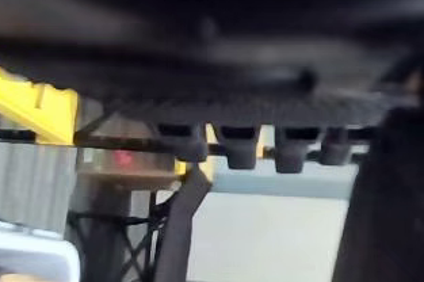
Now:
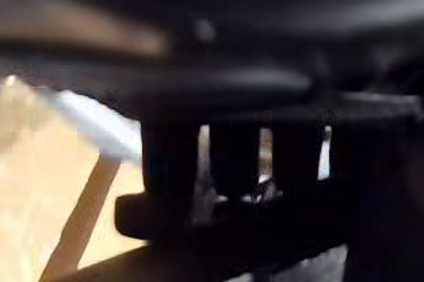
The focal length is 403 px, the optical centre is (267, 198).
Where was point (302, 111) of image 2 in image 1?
on the gripper
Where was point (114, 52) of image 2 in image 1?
on the gripper
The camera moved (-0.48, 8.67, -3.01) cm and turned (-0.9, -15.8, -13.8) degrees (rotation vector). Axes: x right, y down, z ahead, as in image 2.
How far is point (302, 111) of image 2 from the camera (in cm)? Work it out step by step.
Match in image 1: it moves with the camera, so can't triangulate
Depth by eye ≈ 6.3 cm
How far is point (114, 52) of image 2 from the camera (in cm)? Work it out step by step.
Match in image 1: it moves with the camera, so can't triangulate
Depth by eye ≈ 5.0 cm
